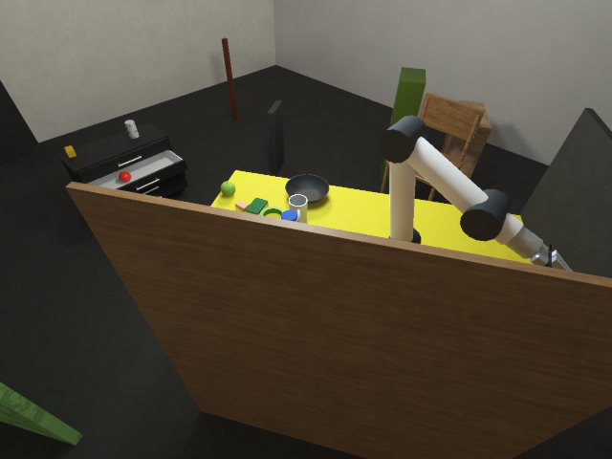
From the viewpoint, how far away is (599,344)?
0.634 m

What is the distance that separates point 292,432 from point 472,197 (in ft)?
4.410

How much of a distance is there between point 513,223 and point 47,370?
7.420 feet

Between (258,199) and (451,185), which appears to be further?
(258,199)

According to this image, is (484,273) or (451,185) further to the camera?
(451,185)

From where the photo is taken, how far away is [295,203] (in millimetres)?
1277

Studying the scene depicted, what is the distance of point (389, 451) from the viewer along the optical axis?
138.7 centimetres

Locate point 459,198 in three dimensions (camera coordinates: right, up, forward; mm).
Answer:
(358, 72, 782)

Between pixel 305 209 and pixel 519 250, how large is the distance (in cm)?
68.9

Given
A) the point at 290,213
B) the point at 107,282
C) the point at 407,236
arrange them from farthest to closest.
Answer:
1. the point at 107,282
2. the point at 290,213
3. the point at 407,236

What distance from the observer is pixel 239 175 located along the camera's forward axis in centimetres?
149.7

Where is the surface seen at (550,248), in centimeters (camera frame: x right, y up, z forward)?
(57.2, -4.4, 78.6)

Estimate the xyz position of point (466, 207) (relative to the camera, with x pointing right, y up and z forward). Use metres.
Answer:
(0.373, 0.050, 0.782)

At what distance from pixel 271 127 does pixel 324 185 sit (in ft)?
5.158

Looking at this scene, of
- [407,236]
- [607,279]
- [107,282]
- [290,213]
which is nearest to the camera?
[607,279]

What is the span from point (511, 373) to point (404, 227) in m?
0.430

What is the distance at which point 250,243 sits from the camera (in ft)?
2.224

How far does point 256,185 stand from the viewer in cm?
144.3

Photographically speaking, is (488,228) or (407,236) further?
(407,236)

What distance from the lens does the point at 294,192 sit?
4.595 feet

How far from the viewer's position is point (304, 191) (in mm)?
1414

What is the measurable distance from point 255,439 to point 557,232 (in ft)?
4.974

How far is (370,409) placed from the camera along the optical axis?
112.6 cm
